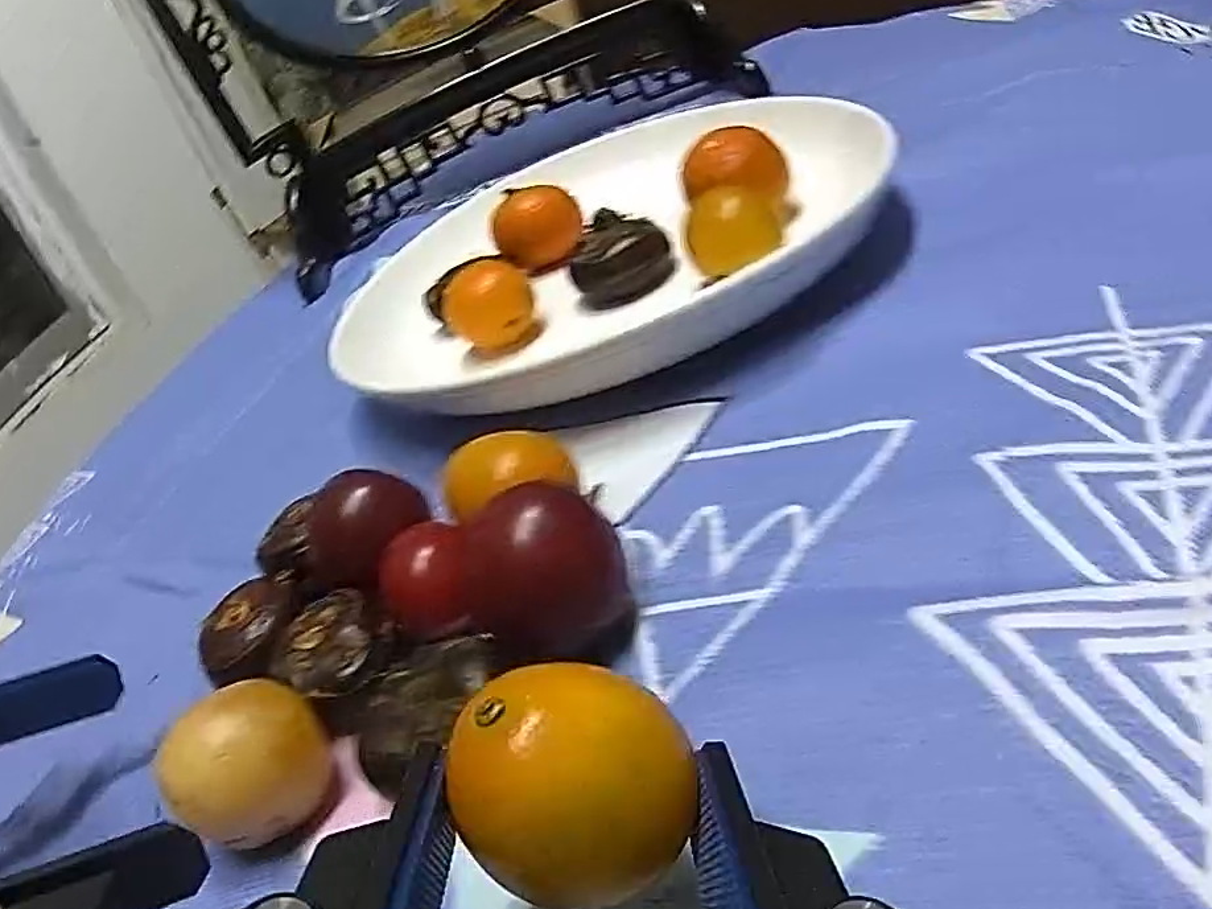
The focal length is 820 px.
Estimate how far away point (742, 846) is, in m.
0.093
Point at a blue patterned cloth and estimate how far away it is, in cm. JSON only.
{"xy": [1165, 455], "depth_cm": 15.2}
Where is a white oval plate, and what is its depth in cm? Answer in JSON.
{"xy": [412, 362], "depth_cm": 35.0}
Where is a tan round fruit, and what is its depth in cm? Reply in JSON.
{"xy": [247, 765], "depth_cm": 16.6}
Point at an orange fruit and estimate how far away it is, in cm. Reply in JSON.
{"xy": [571, 785], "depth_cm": 10.2}
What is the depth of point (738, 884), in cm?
8.7
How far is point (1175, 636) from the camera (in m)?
0.123
